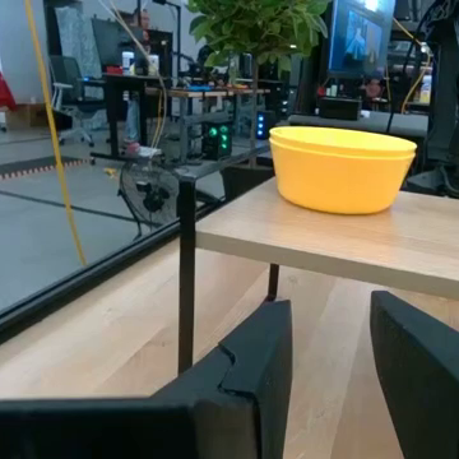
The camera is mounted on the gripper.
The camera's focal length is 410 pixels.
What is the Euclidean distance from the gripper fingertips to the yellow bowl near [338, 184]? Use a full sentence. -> The yellow bowl near [338, 184] sits 19.7 centimeters from the gripper's fingertips.
